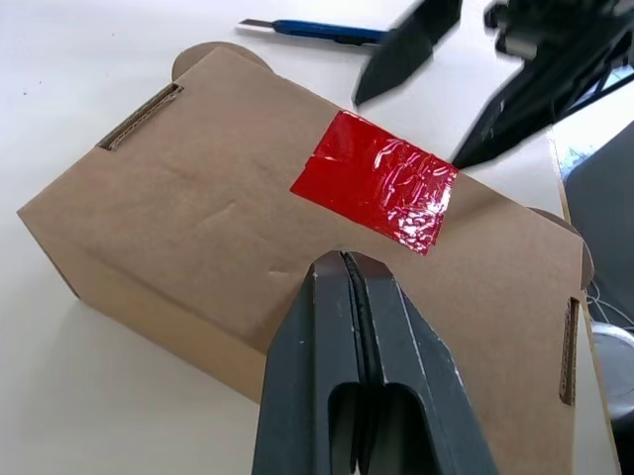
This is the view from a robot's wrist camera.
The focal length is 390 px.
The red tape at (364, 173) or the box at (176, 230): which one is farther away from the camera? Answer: red tape
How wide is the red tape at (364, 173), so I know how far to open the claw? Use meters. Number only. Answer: 0.05
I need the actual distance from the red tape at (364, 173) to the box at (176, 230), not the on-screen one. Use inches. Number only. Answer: 2
